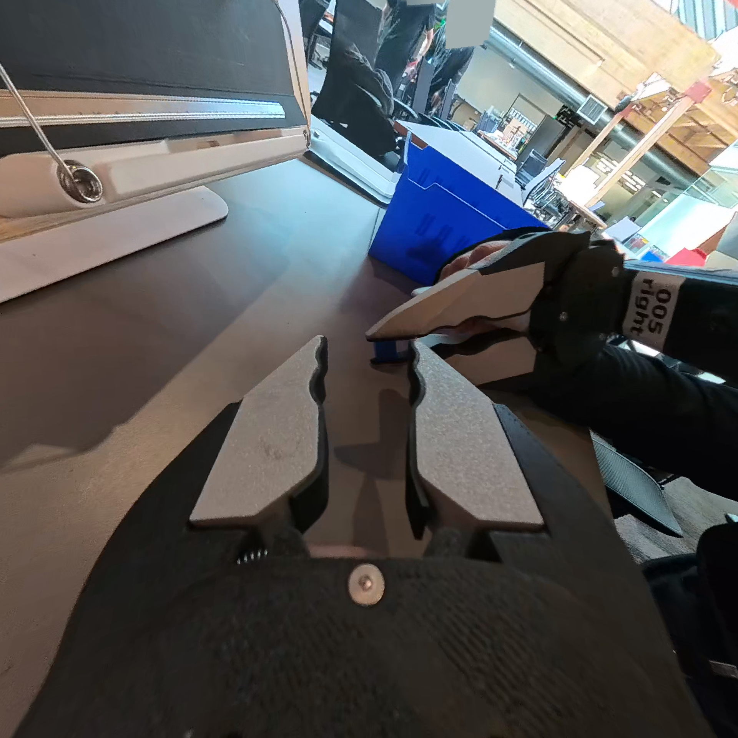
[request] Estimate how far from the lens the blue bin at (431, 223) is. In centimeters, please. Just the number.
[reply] 33.3
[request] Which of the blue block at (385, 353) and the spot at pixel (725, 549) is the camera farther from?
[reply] spot at pixel (725, 549)
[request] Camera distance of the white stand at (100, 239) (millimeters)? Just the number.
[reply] 199
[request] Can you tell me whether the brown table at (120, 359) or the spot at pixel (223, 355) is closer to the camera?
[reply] brown table at (120, 359)
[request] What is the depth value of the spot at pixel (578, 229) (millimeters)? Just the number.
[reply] 4760
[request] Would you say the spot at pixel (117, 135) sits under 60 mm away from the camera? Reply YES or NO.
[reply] NO.
